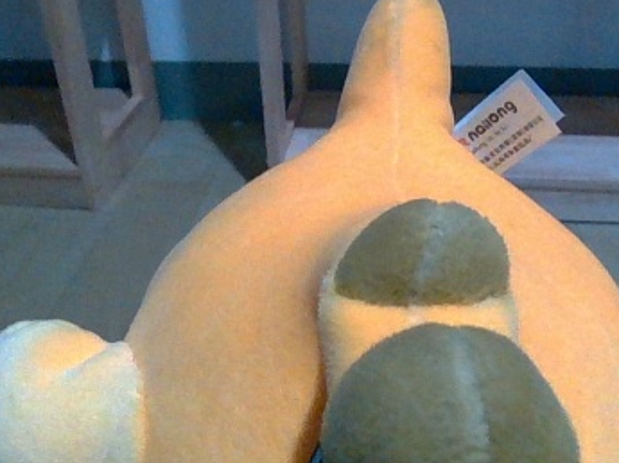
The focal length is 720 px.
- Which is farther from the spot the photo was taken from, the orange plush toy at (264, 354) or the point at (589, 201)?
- The point at (589, 201)
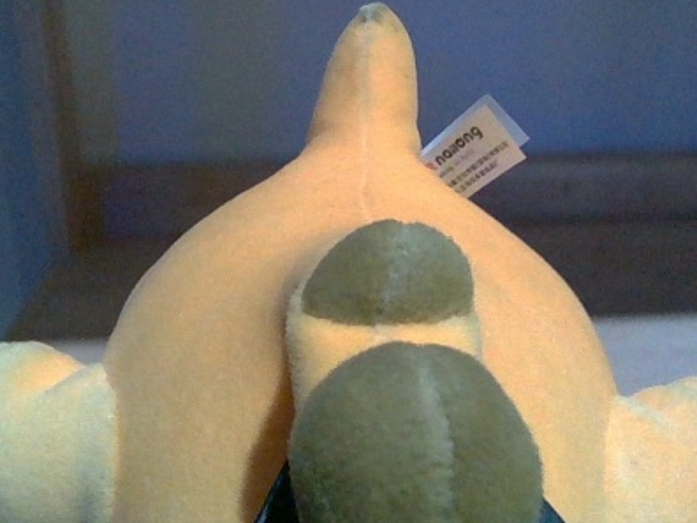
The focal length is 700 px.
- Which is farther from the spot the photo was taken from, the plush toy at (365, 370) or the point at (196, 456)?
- The point at (196, 456)
